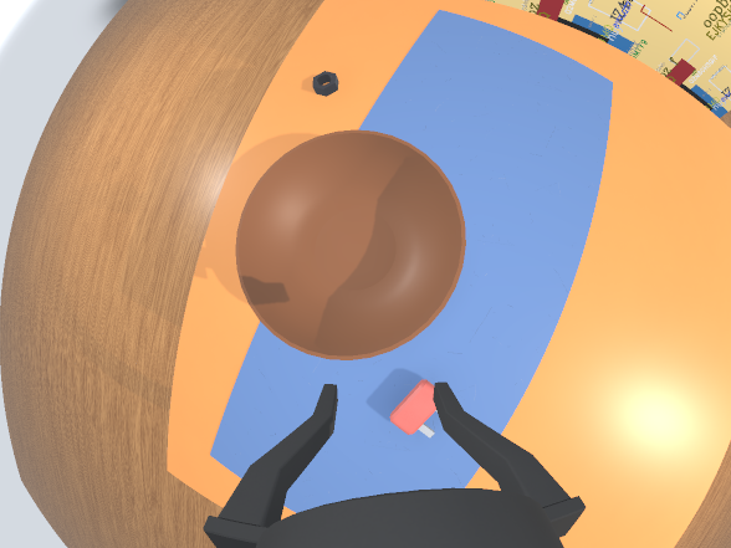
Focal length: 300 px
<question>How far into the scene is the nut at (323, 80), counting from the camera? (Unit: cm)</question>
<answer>28.9 centimeters, roughly.</answer>
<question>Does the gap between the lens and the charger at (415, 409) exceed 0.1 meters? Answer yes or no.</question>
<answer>yes</answer>
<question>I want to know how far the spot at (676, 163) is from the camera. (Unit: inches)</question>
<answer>Maybe 8.4 inches.</answer>
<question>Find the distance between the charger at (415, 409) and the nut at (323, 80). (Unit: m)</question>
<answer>That's roughly 0.345 meters.</answer>
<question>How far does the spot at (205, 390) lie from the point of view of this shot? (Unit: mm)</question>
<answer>About 277 millimeters.</answer>
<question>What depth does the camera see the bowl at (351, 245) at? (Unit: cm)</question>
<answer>Somewhere near 26.2 centimeters.</answer>
